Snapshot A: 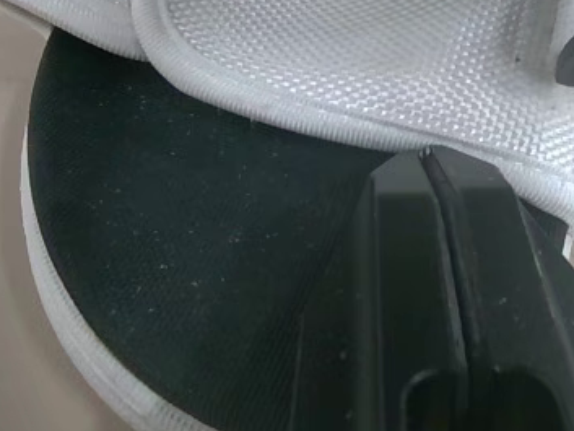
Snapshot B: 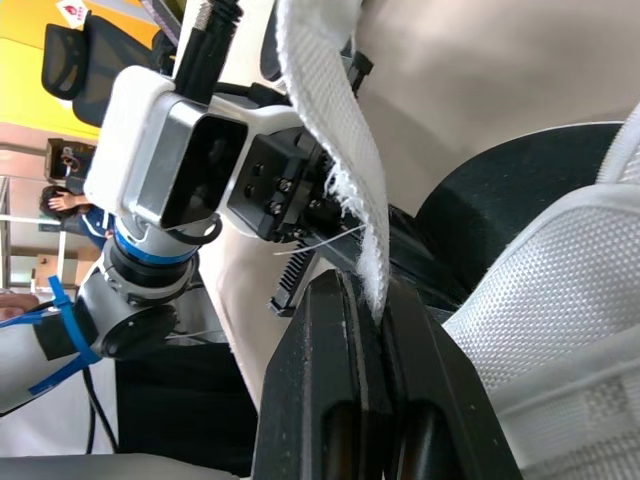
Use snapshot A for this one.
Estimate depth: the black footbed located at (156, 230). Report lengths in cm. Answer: 10
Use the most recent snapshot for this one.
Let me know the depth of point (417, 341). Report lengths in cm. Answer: 7
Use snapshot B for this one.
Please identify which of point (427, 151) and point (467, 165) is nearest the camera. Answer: point (467, 165)
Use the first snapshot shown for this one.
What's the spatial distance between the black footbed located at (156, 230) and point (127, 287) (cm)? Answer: 1
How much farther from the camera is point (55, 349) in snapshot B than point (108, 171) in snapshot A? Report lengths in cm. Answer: 19
